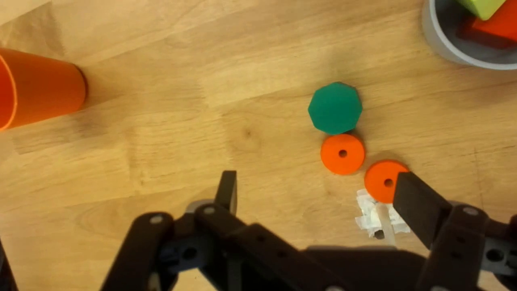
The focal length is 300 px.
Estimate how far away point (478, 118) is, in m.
0.227
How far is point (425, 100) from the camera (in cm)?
23.5
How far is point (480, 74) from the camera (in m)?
0.221
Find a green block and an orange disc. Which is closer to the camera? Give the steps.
Green block: pixel (334, 106), depth ≈ 21.8 cm
Orange disc: pixel (341, 152), depth ≈ 25.7 cm
Depths: 21.8 < 25.7
Closer to the camera: green block
